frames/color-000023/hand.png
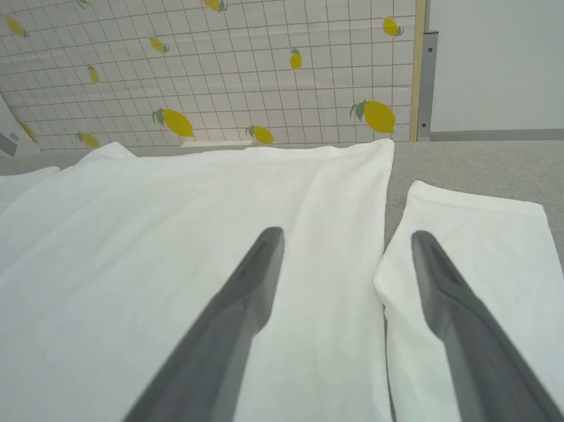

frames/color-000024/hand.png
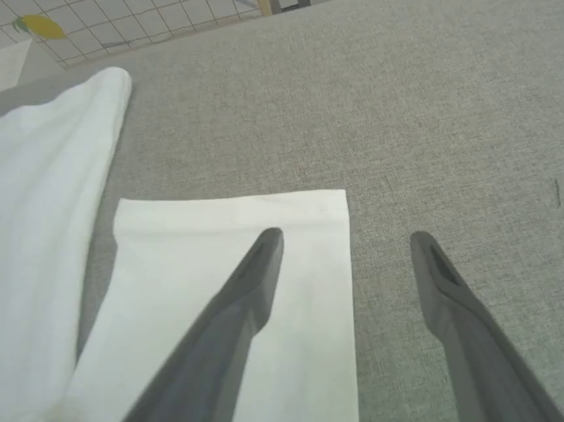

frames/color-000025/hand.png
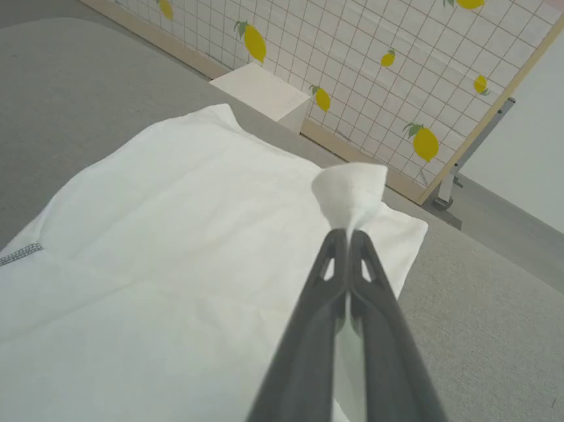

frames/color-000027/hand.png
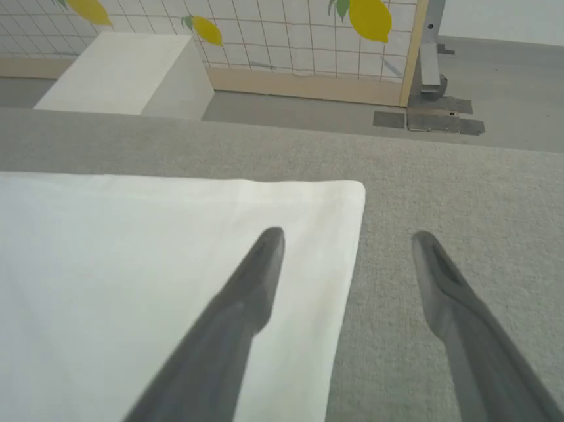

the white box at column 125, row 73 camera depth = 67.4 cm.
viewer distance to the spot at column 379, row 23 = 57.0 cm.
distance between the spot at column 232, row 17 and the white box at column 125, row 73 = 23.5 cm.
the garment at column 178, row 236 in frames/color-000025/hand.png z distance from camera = 34.4 cm.
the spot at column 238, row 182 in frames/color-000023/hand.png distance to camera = 32.3 cm.
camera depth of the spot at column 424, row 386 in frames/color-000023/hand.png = 14.4 cm.
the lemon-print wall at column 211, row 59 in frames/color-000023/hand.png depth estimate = 85.9 cm.
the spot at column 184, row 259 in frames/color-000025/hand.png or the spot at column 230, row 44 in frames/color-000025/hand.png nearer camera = The spot at column 184, row 259 in frames/color-000025/hand.png.
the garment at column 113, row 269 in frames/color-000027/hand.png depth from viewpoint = 18.2 cm.
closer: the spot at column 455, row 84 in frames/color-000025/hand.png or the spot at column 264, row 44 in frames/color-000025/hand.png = The spot at column 455, row 84 in frames/color-000025/hand.png.
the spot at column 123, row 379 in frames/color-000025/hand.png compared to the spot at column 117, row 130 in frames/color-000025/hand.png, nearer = The spot at column 123, row 379 in frames/color-000025/hand.png.
